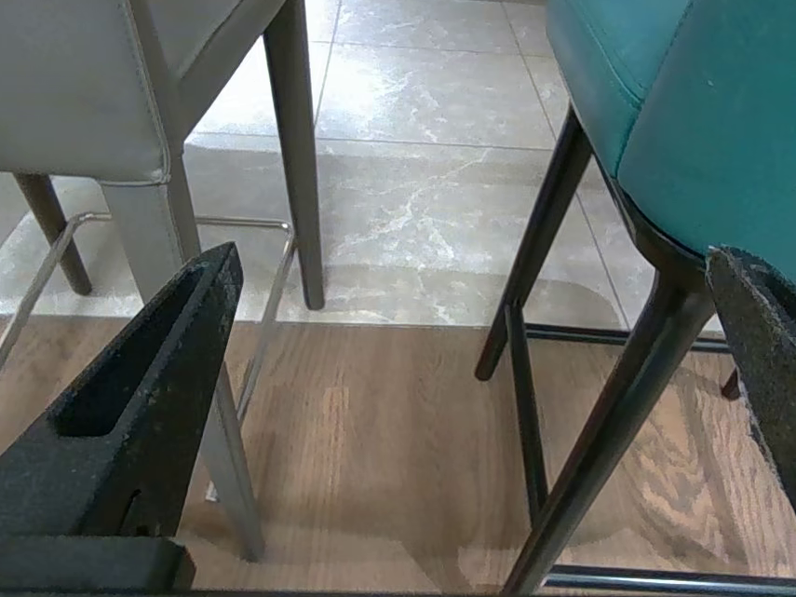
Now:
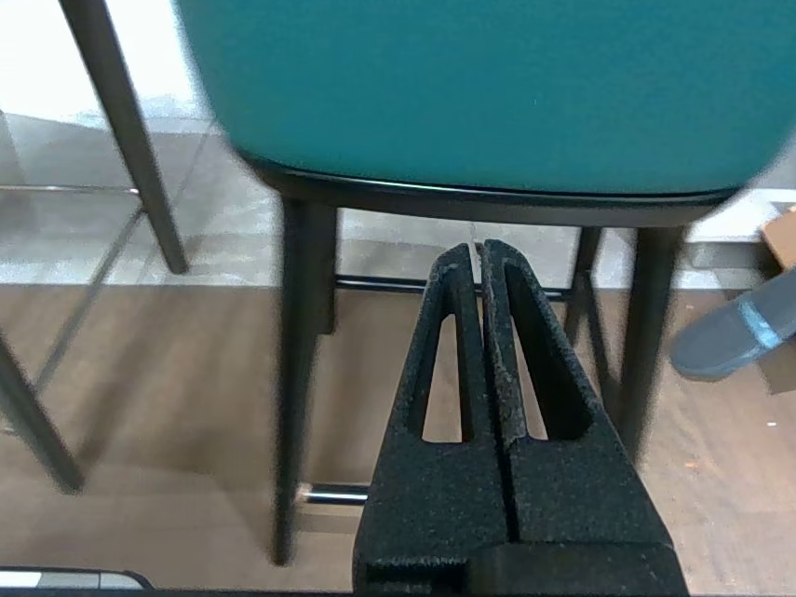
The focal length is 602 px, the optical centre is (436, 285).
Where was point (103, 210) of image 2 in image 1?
[221, 236]
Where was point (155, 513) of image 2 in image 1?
[346, 583]
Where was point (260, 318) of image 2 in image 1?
[409, 360]
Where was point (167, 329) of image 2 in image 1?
[315, 372]
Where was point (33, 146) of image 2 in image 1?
hidden
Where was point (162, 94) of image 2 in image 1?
[255, 110]
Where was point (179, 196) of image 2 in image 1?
hidden
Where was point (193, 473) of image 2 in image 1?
[377, 537]
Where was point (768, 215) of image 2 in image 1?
out of view
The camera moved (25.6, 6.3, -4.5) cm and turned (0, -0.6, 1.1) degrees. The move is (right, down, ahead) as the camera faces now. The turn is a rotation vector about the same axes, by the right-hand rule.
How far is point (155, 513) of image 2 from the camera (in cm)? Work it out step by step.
Match in image 1: (346, 583)
Lens distortion: small
Corrected for the turn = (346, 583) rotated by (0, 0.6, -1.1) degrees = (358, 584)
Shift in x = 358 − 155 = 203 px
Pixels from centre = 358 − 436 = -78 px
Depth = (focal length × move right − pixels from centre × move ahead) ÷ shift = (602 × 25.6 − (-78) × (-4.5)) ÷ 203 = (15411.2 − 351) ÷ 203 = 15060.2 ÷ 203 = 74.2 cm
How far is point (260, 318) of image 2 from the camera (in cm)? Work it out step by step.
Match in image 1: (409, 360)
Lens distortion: small
Corrected for the turn = (409, 360) rotated by (0, 0.6, -1.1) degrees = (417, 360)
Shift in x = 417 − 260 = 157 px
Pixels from centre = 417 − 436 = -19 px
Depth = (focal length × move right − pixels from centre × move ahead) ÷ shift = (602 × 25.6 − (-19) × (-4.5)) ÷ 157 = (15411.2 − 85.5) ÷ 157 = 15325.7 ÷ 157 = 97.6 cm
